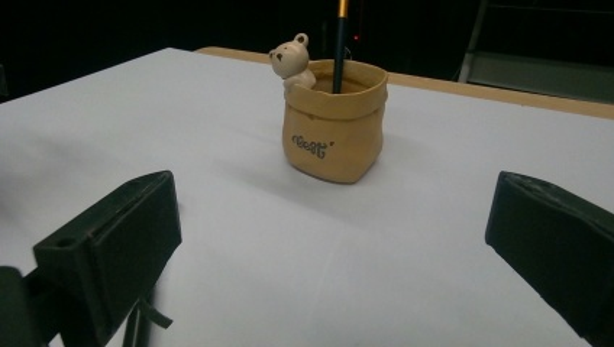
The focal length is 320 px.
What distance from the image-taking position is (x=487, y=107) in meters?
0.350

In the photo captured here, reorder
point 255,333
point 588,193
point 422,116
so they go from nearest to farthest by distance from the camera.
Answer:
point 255,333, point 588,193, point 422,116

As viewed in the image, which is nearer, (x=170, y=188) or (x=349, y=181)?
(x=170, y=188)

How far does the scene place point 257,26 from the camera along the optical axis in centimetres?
143.1

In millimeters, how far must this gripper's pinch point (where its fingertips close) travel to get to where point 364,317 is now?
90

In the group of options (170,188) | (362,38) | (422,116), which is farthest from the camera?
(362,38)

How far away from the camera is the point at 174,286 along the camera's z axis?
0.187 meters

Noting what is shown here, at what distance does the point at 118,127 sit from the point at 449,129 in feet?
1.177

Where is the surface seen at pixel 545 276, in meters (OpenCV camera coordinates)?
(0.054, 0.023, 0.071)

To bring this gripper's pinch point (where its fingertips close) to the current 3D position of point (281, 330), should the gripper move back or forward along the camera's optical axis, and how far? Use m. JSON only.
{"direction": "forward", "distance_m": 0.050}

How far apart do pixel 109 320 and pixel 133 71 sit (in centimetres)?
54.5

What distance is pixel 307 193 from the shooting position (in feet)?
0.817

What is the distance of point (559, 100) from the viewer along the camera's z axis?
395 millimetres

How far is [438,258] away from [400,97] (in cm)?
24.1

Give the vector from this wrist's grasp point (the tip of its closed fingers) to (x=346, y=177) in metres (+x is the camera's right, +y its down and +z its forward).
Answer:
(0.023, -0.004, 0.133)

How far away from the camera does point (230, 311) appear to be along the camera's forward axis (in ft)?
0.565

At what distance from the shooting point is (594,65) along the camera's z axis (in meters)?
1.244

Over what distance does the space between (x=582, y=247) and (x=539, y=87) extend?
169.7cm

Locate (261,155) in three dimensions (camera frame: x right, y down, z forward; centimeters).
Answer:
(-4.2, -1.7, 29.6)

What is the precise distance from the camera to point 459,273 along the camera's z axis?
183mm

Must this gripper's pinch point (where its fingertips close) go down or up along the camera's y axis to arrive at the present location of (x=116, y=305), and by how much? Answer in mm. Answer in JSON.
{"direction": "down", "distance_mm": 19}

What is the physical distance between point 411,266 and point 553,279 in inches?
4.90

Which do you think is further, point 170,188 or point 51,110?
point 51,110

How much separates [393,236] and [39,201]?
281 millimetres

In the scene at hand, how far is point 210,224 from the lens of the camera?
22.7cm

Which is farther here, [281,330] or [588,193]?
[588,193]

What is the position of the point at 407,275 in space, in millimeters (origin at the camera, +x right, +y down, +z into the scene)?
(60, 60, 184)
